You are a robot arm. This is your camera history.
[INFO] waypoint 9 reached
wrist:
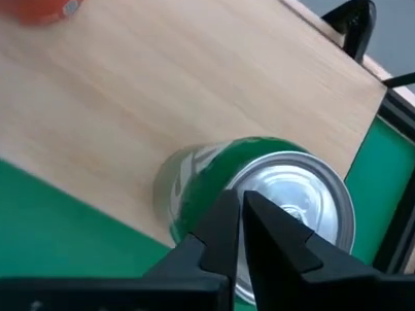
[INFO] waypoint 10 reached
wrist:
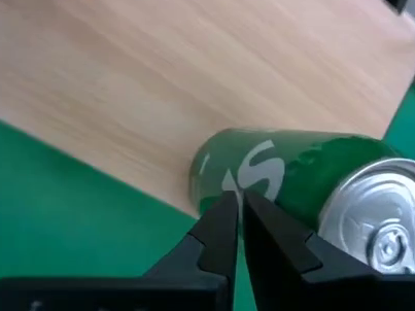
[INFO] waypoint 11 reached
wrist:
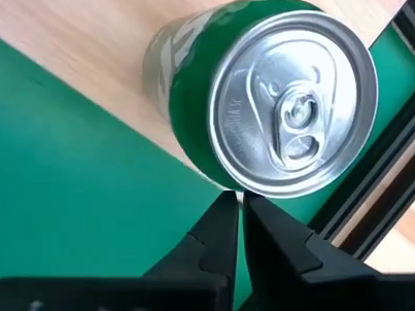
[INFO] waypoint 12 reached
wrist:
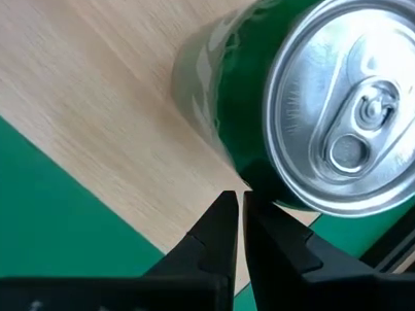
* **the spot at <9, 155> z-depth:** 18 cm.
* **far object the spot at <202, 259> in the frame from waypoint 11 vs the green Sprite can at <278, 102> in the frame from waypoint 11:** The green Sprite can at <278, 102> in the frame from waypoint 11.
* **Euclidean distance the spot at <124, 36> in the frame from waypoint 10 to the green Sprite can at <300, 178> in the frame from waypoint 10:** 13 cm.
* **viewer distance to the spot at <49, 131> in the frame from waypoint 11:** 24 cm.
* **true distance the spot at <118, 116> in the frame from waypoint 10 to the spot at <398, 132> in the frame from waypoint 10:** 26 cm.
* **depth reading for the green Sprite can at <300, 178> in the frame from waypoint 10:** 12 cm.
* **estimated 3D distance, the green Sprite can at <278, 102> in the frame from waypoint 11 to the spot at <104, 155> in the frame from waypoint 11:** 19 cm.
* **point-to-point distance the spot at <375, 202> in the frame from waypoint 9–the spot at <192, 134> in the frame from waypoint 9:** 21 cm.
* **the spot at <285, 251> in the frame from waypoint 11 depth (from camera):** 7 cm.
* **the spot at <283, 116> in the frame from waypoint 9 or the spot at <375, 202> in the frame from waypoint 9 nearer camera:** The spot at <283, 116> in the frame from waypoint 9.
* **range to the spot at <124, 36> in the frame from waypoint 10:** 19 cm.
